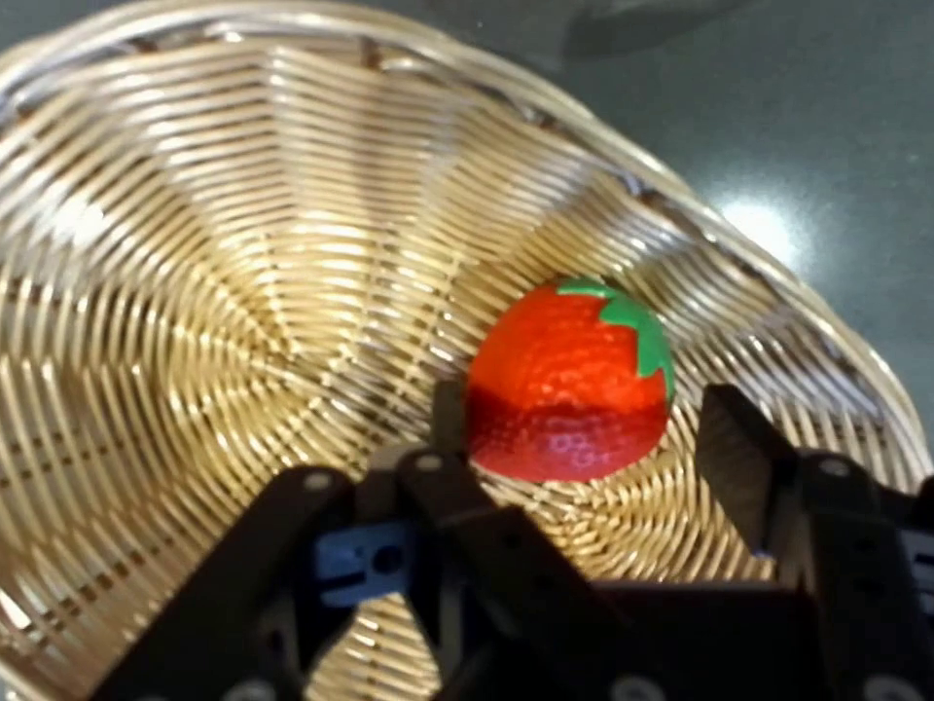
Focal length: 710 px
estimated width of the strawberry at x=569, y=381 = 4.6 centimeters
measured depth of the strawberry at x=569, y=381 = 15.0 centimeters
